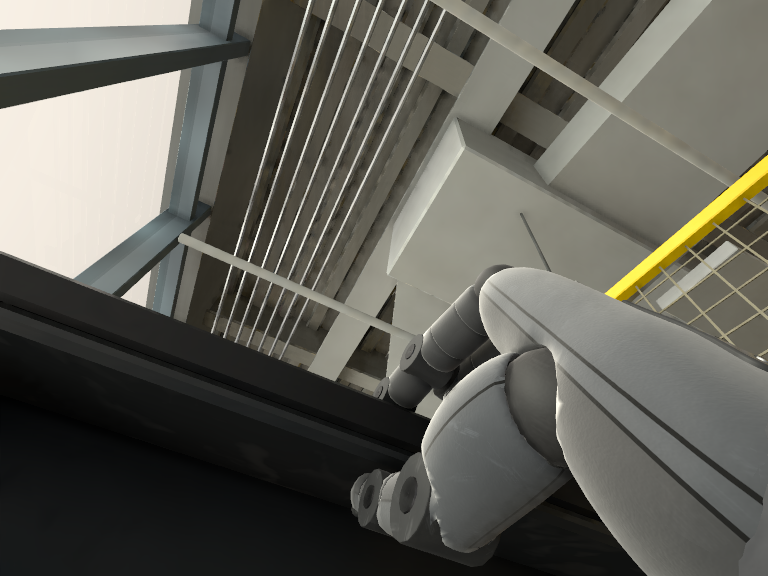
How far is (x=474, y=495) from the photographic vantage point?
0.282 ft

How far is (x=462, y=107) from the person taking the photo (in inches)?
82.11

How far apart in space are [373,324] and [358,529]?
6.505 ft

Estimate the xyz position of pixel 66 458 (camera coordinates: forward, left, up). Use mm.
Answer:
(169, 138, -74)

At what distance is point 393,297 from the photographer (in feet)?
11.858

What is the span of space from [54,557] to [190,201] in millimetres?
2205

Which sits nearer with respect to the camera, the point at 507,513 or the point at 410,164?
the point at 507,513

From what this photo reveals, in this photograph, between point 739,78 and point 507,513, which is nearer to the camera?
point 507,513

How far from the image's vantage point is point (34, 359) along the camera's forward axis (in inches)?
5.22

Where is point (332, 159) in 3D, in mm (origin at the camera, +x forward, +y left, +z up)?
(2989, 397, 990)

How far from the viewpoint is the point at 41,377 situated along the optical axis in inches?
5.68

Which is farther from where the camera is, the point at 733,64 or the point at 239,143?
the point at 239,143

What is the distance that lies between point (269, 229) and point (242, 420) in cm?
343.0

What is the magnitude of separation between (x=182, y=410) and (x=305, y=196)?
222.7cm

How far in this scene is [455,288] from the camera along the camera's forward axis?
6.725ft

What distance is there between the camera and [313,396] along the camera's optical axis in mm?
145

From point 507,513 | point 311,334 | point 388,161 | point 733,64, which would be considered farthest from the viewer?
point 311,334

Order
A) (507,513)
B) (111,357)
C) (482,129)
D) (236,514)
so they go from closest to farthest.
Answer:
1. (507,513)
2. (111,357)
3. (236,514)
4. (482,129)

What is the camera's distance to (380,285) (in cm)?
279.7

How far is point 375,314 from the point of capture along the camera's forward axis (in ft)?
9.693

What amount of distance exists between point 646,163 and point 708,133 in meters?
0.240

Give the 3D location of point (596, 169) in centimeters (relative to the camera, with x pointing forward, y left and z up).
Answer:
(176.2, -96.5, 53.8)

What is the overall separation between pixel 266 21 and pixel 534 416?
231.0cm
